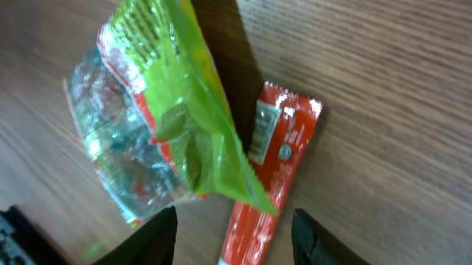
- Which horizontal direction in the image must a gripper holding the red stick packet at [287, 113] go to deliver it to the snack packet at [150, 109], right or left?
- left
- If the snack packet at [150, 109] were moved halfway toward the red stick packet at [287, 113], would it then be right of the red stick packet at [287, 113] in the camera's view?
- no
